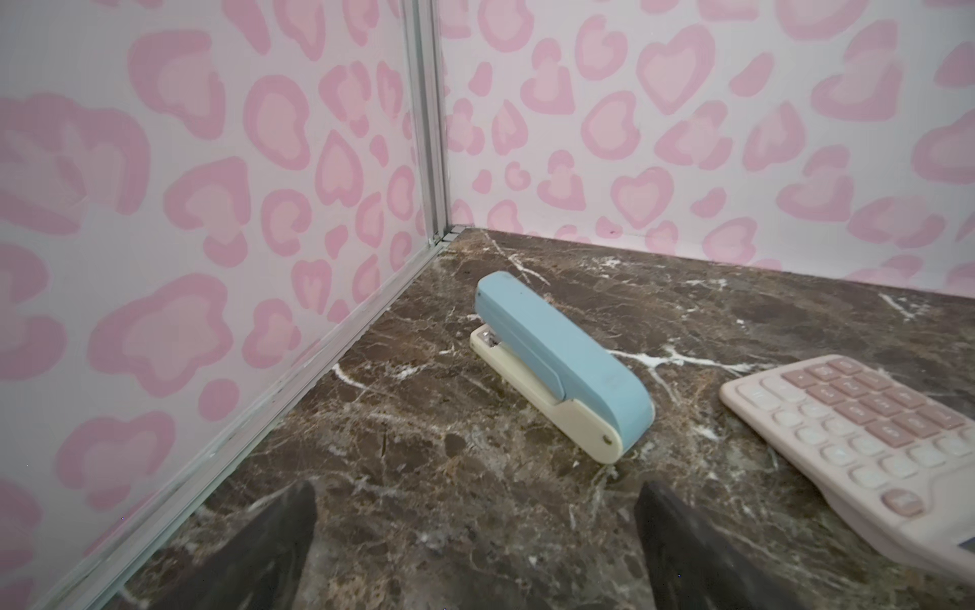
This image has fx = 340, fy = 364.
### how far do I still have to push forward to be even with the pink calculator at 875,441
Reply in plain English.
In the pointing direction, the distance still to close between the jaws and the pink calculator at 875,441 is 8.1 cm.

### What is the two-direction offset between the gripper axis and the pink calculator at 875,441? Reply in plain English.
The sideways and vertical offset from the gripper's axis to the pink calculator at 875,441 is 23.7 cm to the right and 6.9 cm down.

